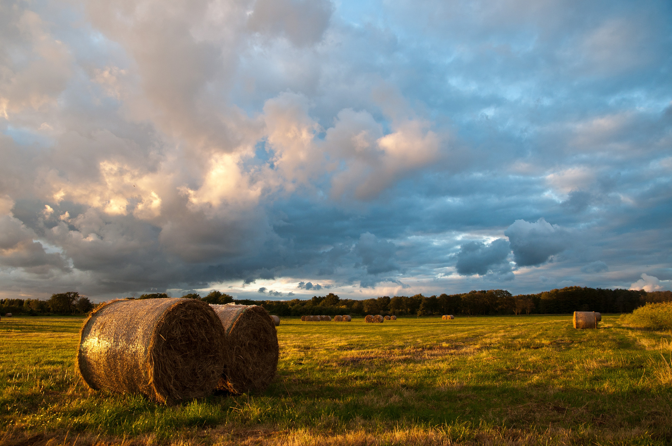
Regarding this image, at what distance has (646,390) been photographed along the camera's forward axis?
8492mm

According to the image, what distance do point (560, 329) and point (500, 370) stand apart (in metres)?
21.3

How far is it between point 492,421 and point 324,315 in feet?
207

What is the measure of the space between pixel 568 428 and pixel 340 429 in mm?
3922

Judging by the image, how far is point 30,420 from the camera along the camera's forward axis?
6.28 meters

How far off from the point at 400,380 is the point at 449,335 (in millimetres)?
16564

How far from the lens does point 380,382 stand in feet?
32.9

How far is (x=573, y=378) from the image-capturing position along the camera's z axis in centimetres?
991

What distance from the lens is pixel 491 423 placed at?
6.54 m

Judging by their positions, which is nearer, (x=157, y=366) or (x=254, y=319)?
(x=157, y=366)

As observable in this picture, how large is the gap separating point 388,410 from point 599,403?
4441 mm

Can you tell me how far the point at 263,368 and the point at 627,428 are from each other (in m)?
7.99

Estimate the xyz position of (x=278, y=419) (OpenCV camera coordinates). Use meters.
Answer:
(-1.05, 3.61, 6.77)

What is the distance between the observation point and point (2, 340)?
19.9 metres

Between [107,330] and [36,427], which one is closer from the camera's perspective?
[36,427]

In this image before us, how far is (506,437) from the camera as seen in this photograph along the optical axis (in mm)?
5785

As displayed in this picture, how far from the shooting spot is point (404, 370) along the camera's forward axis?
1159 cm

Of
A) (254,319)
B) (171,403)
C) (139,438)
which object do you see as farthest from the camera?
(254,319)

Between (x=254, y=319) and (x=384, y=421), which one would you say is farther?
(x=254, y=319)

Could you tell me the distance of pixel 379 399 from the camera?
8.03 m

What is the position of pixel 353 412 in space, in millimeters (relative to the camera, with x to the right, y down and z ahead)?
(340, 3678, 7156)

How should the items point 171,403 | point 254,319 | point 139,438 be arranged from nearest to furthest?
point 139,438
point 171,403
point 254,319

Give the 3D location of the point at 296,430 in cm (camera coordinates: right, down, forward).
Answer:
(-64, 341, 607)
